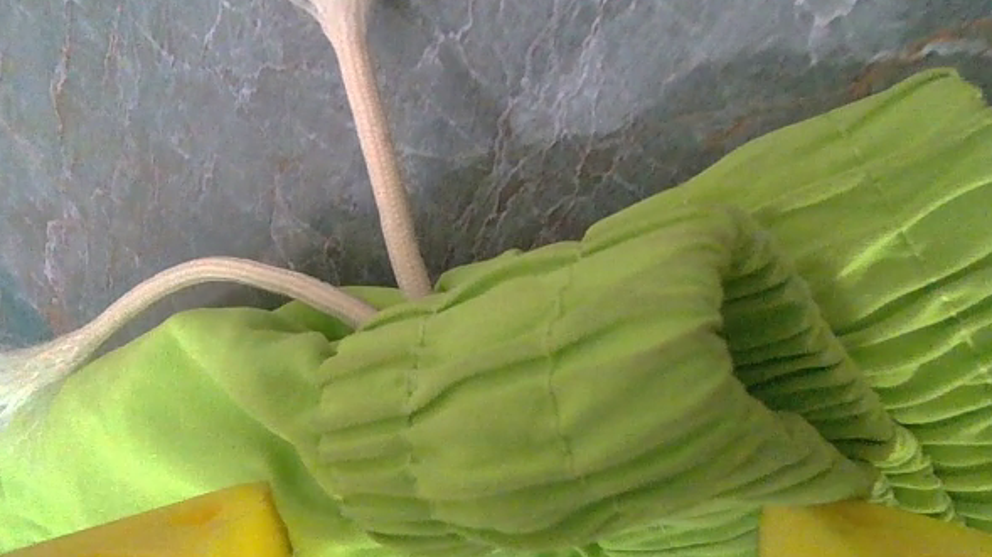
### Would light from a torch held at the gathered waistband at x=554, y=387 have to travel right or left across the picture to reach the white drawstring at x=362, y=84?
(a) right
(b) left
b

### If this photo were rotated 90 degrees clockwise, would the white drawstring at x=362, y=84 be above or below the gathered waistband at x=554, y=387?
(a) below
(b) above
b

### Does the gathered waistband at x=554, y=387 fall short of being as far from the camera as the white drawstring at x=362, y=84?
(a) yes
(b) no
a

